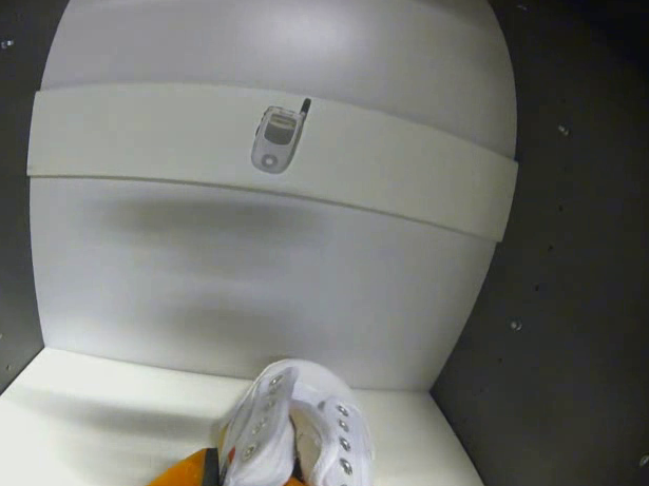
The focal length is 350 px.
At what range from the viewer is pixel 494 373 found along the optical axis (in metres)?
0.210

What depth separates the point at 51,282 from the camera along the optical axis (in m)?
0.188

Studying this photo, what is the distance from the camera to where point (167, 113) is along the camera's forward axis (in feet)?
0.599

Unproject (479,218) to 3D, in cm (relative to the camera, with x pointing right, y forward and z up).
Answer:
(11.6, 23.8, 2.5)

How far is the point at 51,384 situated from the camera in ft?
0.524

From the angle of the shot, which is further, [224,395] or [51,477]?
[224,395]

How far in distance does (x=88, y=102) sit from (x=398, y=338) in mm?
288

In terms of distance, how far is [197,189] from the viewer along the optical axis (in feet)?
0.648

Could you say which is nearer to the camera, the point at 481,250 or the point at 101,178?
the point at 101,178

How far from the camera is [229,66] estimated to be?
0.185m

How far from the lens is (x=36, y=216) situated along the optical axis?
175 mm

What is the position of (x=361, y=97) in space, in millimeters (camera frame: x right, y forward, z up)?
(30, 206, 108)

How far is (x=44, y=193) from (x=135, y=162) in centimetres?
7.1

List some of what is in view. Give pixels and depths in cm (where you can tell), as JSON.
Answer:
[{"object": "white sneaker", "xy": [305, 426]}, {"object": "horizontal white rail", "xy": [176, 137], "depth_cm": 18.7}, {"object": "small phone-shaped sticker", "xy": [278, 135], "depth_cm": 20.0}, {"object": "white shoe cabinet", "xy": [133, 259], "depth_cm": 19.9}]

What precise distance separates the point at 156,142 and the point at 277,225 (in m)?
0.095

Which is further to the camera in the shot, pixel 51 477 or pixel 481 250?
pixel 481 250

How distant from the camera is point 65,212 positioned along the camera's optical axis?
181 mm

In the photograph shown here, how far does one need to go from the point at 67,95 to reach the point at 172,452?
26.7 centimetres
